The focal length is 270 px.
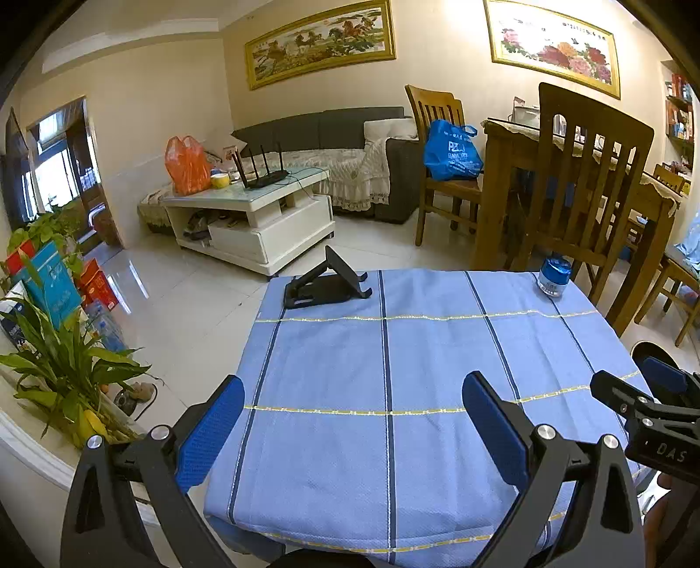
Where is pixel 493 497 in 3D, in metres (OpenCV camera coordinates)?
(0.141, 0.194, 0.187)

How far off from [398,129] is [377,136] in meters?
0.184

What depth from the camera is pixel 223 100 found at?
249.3cm

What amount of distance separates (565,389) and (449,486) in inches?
8.20

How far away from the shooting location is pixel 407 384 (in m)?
0.311

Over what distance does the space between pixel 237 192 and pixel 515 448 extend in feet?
4.699

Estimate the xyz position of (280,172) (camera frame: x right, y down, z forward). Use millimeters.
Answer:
(-380, -692, 1279)

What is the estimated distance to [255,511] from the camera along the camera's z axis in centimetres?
19.5

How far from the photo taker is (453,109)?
1.210 metres

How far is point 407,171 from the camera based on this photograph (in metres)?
1.513

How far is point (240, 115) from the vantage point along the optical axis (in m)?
2.654

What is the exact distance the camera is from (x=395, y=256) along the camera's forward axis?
1.429 metres

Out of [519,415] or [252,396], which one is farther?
[252,396]

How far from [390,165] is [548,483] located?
1.712 metres

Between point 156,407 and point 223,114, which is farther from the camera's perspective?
point 223,114

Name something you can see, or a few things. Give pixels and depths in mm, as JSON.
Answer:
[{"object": "blue checked tablecloth", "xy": [438, 363], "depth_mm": 331}, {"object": "black phone stand", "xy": [324, 284], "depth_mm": 471}, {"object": "blue-lidded jar", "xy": [554, 278], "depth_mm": 393}]

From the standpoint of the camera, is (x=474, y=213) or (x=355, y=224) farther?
(x=355, y=224)

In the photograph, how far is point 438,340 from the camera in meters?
0.360
